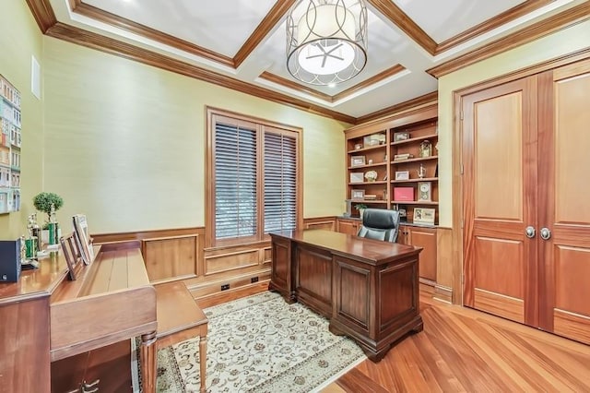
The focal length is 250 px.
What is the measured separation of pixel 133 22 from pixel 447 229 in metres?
4.08

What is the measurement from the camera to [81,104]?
2477mm

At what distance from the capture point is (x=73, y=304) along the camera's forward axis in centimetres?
106

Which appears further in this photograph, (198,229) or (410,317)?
(198,229)

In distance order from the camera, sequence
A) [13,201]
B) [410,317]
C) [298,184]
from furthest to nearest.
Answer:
[298,184], [410,317], [13,201]

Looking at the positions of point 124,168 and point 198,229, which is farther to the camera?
point 198,229

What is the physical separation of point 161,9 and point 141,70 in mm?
768

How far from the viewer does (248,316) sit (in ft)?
8.75

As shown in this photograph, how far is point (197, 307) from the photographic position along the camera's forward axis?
1770mm

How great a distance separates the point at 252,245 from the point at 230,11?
2.76m

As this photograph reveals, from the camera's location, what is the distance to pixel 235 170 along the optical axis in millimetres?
3512

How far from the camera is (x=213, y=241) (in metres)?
3.31

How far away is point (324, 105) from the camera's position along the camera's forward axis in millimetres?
4348

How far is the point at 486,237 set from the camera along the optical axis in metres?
2.76

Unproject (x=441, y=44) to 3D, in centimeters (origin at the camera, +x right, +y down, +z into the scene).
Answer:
(162, -168, 280)

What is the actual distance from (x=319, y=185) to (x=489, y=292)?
2764mm

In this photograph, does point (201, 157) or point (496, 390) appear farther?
point (201, 157)

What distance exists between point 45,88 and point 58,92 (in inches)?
3.5

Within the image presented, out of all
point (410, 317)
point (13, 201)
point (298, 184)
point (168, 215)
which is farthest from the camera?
point (298, 184)

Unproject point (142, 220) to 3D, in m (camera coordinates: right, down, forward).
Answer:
(-1.69, 0.27, 2.79)

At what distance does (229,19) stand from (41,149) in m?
2.07

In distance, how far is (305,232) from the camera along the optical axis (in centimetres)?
340

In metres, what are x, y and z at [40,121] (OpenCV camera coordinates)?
(-2.22, -0.66, 2.20)
